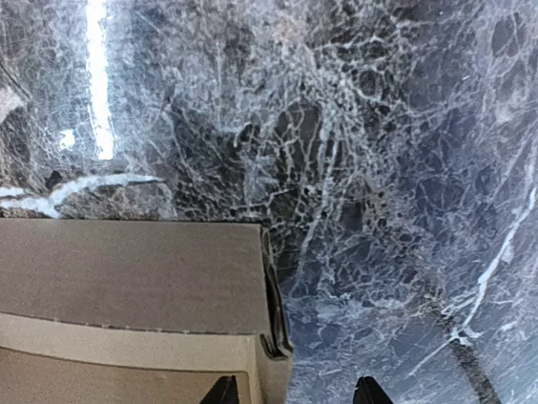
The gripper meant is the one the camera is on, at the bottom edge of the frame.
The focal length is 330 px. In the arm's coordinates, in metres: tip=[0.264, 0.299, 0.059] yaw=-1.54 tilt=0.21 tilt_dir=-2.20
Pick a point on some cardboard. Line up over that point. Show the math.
Cardboard: at (126, 316)
Spot straight below the gripper: (279, 294)
Error right in the picture ≈ -0.039 m
Error up in the picture ≈ 0.042 m, ignoring height (the point only appears below the landing spot because of the viewpoint)
Picture right, in the arm's axes = (cos(yaw), sin(yaw)) = (cos(-1.54), sin(-1.54)) = (0.031, -1.000)
Picture up, in the arm's axes = (-sin(yaw), cos(yaw)) = (1.000, 0.031)
Move = error right × picture right + error up × picture up = -0.039 × (0.031, -1.000) + 0.042 × (1.000, 0.031) = (0.041, 0.040) m
Goal = tip + move = (0.264, 0.299) + (0.041, 0.040) = (0.305, 0.339) m
Distance to move = √(0.041² + 0.040²) = 0.057 m
Lined up to begin with (within 0.02 m)? 0.057 ≥ 0.02, so no
